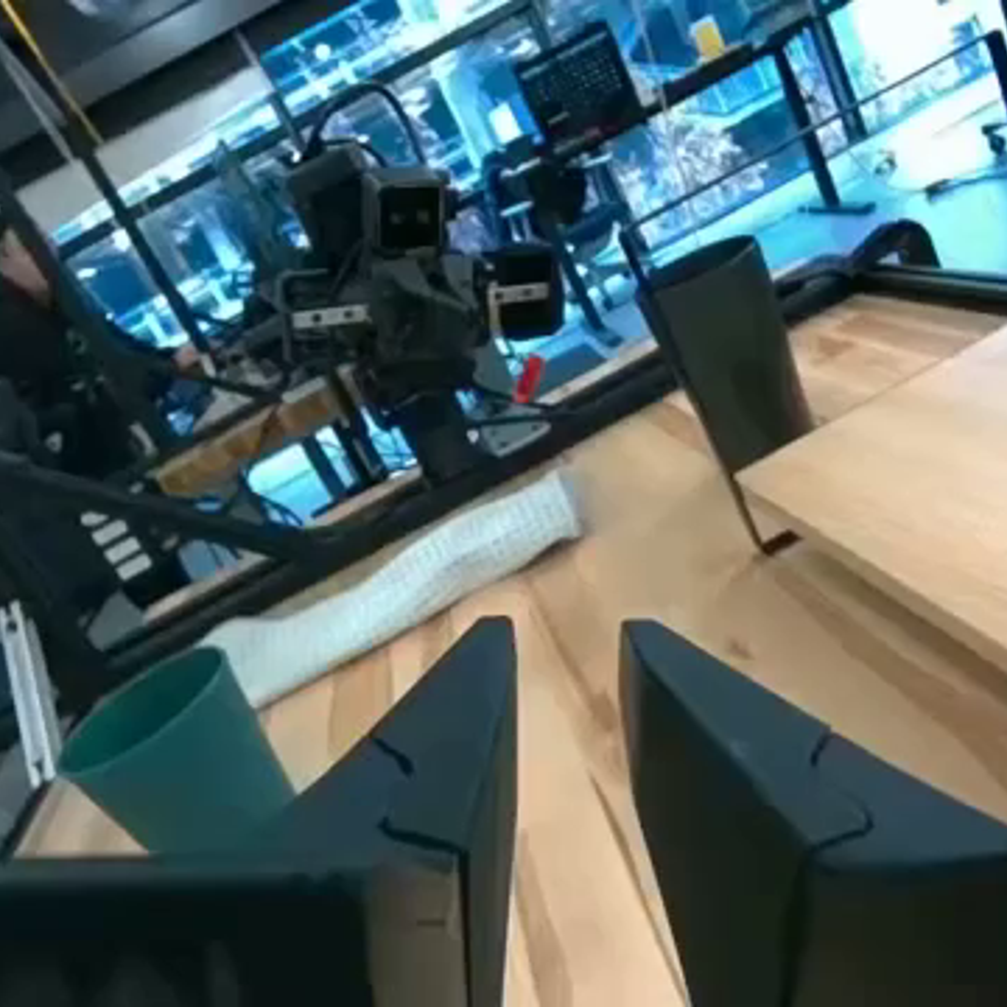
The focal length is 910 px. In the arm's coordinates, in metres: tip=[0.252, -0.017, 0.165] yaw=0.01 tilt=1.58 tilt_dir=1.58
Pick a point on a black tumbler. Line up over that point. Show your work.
Black tumbler: pixel (734, 353)
Where the gripper would land: below the picture
Error right in the picture ~ 0.088 m
Error up in the picture ~ 0.422 m
Picture right, in the arm's axes = (cos(yaw), sin(yaw)) = (cos(0.01), sin(0.01)) = (1.000, 0.010)
Picture up, in the arm's axes = (-sin(yaw), cos(yaw)) = (-0.010, 1.000)
Move = error right * picture right + error up * picture up = 0.088 * (1.000, 0.010) + 0.422 * (-0.010, 1.000) = (0.084, 0.423) m
Goal = tip + move = (0.252, -0.017) + (0.084, 0.423) = (0.336, 0.406) m
Distance to move = sqrt(0.084**2 + 0.423**2) = 0.431 m
Lined up before the move (within 0.02 m)? 0.431 >= 0.02, so no
